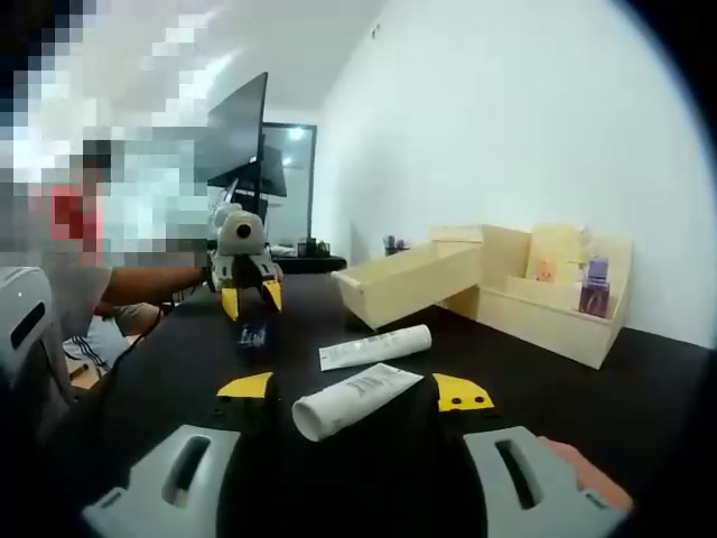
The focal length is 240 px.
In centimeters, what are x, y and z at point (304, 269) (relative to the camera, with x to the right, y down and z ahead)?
(-31.9, 0.4, 143.4)

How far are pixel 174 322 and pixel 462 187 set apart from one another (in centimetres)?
73.3

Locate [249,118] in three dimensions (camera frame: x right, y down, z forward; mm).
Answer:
(-358, -504, 620)

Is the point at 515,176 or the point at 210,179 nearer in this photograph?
the point at 515,176

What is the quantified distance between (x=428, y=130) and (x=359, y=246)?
2.525 ft

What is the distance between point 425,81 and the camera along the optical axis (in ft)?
2.215

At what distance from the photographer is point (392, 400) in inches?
6.16

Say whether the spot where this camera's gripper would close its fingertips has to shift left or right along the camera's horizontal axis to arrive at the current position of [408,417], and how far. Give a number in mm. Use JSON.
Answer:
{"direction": "right", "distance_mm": 24}

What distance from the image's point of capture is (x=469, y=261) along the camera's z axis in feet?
1.016

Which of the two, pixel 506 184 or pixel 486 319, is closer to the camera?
pixel 486 319

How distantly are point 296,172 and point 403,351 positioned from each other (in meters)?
2.648

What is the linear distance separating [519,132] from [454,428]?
1.978 ft

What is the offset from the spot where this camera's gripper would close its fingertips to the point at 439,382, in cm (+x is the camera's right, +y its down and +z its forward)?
(2.9, 0.0, -2.7)

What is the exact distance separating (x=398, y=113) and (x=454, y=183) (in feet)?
1.687

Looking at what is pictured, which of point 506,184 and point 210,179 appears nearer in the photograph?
point 506,184

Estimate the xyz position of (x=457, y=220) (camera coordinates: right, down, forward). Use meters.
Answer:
(0.292, -0.140, 0.632)

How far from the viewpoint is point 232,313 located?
9.84 inches

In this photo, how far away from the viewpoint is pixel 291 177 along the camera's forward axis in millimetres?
2481

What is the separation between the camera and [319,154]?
7.386 ft

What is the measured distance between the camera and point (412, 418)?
0.441 feet

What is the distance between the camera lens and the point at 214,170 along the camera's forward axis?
75.7cm

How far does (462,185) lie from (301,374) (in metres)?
0.634

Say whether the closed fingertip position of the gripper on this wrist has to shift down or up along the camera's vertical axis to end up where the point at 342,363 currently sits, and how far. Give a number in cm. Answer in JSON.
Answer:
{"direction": "down", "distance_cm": 3.2}

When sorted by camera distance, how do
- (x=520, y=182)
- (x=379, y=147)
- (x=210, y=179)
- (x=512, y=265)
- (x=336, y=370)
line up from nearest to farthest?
(x=336, y=370) < (x=512, y=265) < (x=520, y=182) < (x=210, y=179) < (x=379, y=147)

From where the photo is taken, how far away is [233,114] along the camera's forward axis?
66.2cm

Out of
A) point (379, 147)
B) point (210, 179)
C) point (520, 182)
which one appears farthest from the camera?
point (379, 147)

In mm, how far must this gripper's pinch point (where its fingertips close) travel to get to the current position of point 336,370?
88
